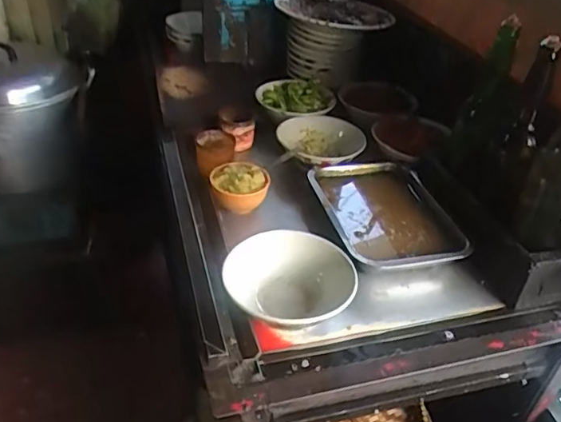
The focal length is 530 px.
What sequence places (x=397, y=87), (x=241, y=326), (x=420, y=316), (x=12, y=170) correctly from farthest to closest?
(x=12, y=170) → (x=397, y=87) → (x=420, y=316) → (x=241, y=326)

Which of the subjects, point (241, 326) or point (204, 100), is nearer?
point (241, 326)

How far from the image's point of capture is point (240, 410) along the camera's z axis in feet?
1.812

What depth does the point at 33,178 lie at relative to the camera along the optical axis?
1.389 meters

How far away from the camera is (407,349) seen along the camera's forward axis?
0.638 meters

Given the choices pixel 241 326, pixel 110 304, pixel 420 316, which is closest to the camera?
pixel 241 326

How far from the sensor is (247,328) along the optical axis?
624 mm

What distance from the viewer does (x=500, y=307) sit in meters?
0.692

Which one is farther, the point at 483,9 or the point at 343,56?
the point at 343,56

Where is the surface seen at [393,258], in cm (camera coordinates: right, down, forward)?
(15.0, 6.3, 70.9)

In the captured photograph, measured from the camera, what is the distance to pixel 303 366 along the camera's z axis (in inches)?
23.62

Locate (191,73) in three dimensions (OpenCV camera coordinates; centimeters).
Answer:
(-17.8, -27.2, 106.2)

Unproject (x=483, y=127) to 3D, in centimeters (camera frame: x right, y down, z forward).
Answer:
(28.2, -11.6, 73.7)

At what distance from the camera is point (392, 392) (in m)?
0.700

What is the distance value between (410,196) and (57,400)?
1.142 meters

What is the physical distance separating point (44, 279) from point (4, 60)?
0.616m

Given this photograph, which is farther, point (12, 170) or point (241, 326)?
point (12, 170)

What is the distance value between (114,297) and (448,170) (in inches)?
52.70

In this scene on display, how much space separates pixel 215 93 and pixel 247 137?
0.171 metres

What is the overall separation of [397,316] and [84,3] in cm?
120.1

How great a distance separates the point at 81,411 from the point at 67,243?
17.40 inches

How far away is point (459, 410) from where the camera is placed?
3.107ft

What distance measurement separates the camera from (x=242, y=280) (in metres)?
0.640
